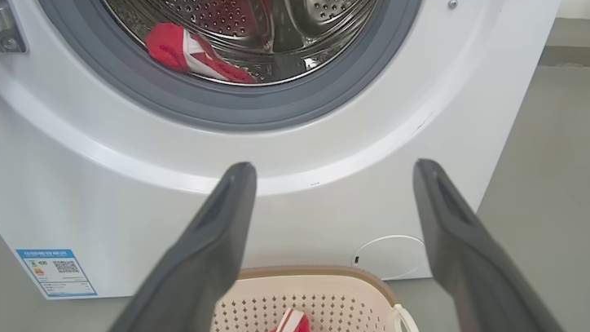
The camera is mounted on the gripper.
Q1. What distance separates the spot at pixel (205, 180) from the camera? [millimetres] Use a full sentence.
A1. Along the camera's viewing axis, the spot at pixel (205, 180) is 451 millimetres out.

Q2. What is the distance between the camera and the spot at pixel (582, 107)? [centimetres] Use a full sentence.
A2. The spot at pixel (582, 107) appears at a camera distance of 93.3 centimetres.

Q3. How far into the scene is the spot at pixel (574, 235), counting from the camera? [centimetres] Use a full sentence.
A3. The spot at pixel (574, 235) appears at a camera distance of 65.1 centimetres.

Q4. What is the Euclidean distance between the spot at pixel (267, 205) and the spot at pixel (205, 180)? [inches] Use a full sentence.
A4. The real-world distance between the spot at pixel (267, 205) and the spot at pixel (205, 180) is approximately 2.9 inches.

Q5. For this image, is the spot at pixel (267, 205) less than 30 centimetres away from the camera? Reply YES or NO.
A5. NO

